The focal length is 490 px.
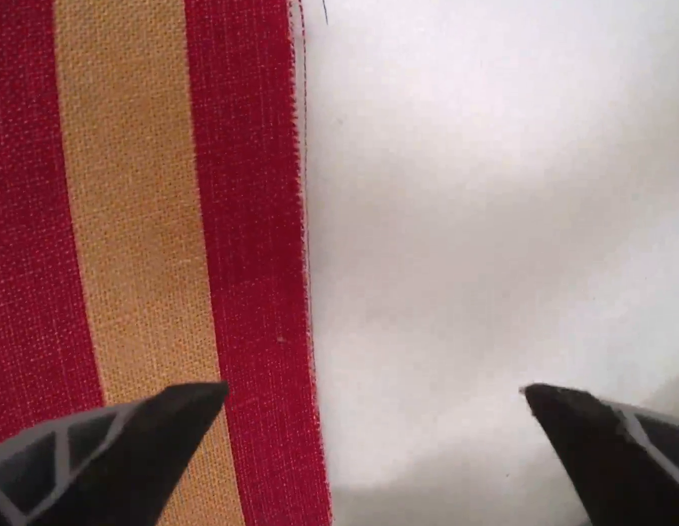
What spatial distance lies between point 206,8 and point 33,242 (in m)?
0.12

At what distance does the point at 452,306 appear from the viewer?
0.30 m

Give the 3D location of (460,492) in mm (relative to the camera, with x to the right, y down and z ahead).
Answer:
(84, 162, 330)

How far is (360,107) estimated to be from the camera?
251 millimetres

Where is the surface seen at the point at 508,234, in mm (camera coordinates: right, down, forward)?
(113, -20, 319)

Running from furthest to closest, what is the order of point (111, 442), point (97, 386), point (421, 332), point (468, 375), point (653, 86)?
point (653, 86) → point (468, 375) → point (421, 332) → point (97, 386) → point (111, 442)

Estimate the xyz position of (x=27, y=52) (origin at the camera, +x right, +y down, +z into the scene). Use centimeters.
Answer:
(-11.5, -7.7, 17.0)

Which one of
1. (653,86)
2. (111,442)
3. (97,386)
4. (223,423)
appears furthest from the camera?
(653,86)

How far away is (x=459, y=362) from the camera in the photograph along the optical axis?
1.024 feet

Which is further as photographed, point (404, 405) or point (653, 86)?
point (653, 86)

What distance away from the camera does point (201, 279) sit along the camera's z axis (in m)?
0.21

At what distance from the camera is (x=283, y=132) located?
0.22 metres

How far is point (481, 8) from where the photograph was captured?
11.13 inches

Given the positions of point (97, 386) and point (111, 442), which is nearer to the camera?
point (111, 442)

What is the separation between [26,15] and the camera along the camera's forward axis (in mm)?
167

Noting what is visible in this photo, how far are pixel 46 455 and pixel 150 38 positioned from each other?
0.17 metres

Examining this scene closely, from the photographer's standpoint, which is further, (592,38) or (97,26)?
(592,38)

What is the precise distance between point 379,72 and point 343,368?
160 mm

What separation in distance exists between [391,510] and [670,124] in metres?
0.41

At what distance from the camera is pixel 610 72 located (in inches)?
14.00

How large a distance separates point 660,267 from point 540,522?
260 millimetres

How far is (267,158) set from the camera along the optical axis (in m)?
0.21

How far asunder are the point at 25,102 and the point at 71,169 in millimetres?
29
